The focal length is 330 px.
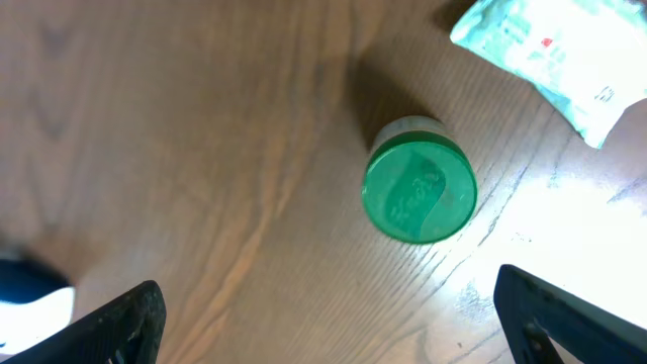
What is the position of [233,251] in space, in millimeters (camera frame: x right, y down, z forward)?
(-94, 76, 352)

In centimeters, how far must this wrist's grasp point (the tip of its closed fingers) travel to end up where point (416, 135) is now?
12.9

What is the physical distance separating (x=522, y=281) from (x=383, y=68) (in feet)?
0.673

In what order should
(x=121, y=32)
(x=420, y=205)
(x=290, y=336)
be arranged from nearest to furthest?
(x=420, y=205)
(x=121, y=32)
(x=290, y=336)

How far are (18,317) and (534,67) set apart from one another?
56.0cm

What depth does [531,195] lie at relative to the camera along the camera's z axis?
25.9 cm

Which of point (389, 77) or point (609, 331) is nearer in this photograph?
point (609, 331)

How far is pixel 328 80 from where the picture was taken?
0.268 meters

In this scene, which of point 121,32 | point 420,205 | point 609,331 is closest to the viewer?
point 609,331

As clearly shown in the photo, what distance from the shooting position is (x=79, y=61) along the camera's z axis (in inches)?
12.51

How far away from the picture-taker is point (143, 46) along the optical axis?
29.7 centimetres

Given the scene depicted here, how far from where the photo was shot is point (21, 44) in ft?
1.071

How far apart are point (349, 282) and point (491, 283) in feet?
0.429

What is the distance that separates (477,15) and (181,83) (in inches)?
9.72

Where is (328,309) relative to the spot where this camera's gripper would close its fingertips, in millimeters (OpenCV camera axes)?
(8, 102, 253)

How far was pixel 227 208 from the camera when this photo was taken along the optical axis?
1.098 feet

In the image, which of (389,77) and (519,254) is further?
(519,254)

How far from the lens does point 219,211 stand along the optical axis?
13.31 inches

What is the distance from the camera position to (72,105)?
337mm

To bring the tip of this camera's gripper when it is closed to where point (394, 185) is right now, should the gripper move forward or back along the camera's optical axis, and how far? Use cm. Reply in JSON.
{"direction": "forward", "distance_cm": 10.2}

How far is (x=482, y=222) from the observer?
0.907ft

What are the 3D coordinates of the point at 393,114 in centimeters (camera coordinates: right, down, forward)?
(5.9, -5.3, 26.4)

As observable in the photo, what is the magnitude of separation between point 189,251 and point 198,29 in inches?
9.04

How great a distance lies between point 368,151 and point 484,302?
0.585 ft

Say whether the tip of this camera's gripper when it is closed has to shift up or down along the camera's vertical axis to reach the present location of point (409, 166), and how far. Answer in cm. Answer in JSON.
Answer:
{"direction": "up", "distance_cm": 4.3}

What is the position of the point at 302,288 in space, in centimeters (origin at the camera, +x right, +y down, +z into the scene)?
(-1.9, 11.4, 34.6)
